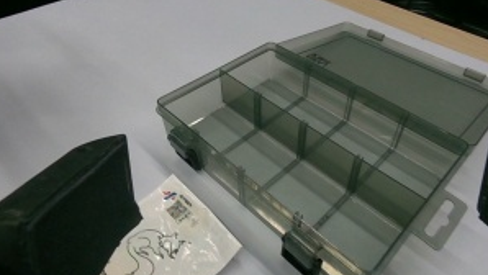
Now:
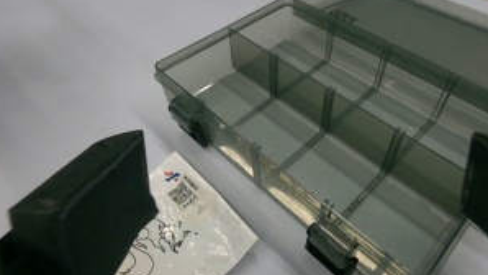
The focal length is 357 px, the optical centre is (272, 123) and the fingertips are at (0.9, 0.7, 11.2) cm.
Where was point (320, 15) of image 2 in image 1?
[297, 59]
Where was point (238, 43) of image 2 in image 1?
[227, 82]
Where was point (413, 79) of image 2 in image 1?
[375, 114]
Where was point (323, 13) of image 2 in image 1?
[300, 57]
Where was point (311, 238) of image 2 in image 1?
[285, 244]
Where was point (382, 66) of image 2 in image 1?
[349, 103]
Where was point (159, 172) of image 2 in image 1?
[159, 192]
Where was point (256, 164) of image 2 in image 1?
[241, 184]
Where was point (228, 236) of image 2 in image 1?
[217, 245]
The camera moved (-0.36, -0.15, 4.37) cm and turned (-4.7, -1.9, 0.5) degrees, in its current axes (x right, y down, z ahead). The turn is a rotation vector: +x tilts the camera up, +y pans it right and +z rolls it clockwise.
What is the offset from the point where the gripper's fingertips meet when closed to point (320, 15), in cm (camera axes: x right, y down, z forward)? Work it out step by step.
Match in image 1: (297, 59)
Lens distortion: small
Without the rotation = (297, 59) rotated by (4.7, 1.9, -0.5) degrees = (309, 28)
Parallax in y = 28 - 15 = 13 px
Pixels from centre = 28 - 123 = -95 px
Depth = (focal length · move down - pixels from centre · move ahead) / parallax = (357 · (-0.15) - (-95) · 4.37) / 13 = (-53.55 - (-415.15)) / 13 = 361.6 / 13 = 27.8 cm
Right of the camera = (x - centre x) · depth / focal length = (320 - 272) · 27.8 / 357 = 3.7 cm
Down from the camera = (y - centre y) · depth / focal length = (15 - 123) · 27.8 / 357 = -8.4 cm
Offset = (right, down, depth) - fingertips = (3.7, -8.4, 27.8) - (0.9, 0.7, 11.2) = (2.8, -9.1, 16.6) cm
Is that point where the fingertips would close? no
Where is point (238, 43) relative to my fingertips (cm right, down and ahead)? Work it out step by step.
Match in image 1: (227, 82)
Lens distortion: small
Without the rotation = (227, 82) rotated by (4.7, 1.9, -0.5) degrees = (238, 53)
Parallax in y = 53 - 43 = 10 px
Pixels from centre = 53 - 123 = -70 px
Depth = (focal length · move down - pixels from centre · move ahead) / parallax = (357 · (-0.15) - (-70) · 4.37) / 10 = (-53.55 - (-305.9)) / 10 = 252.35 / 10 = 25.2 cm
Right of the camera = (x - centre x) · depth / focal length = (238 - 272) · 25.2 / 357 = -2.4 cm
Down from the camera = (y - centre y) · depth / focal length = (43 - 123) · 25.2 / 357 = -5.6 cm
Offset = (right, down, depth) - fingertips = (-2.4, -5.6, 25.2) - (0.9, 0.7, 11.2) = (-3.3, -6.3, 14.0) cm
Is that point where the fingertips would close? no
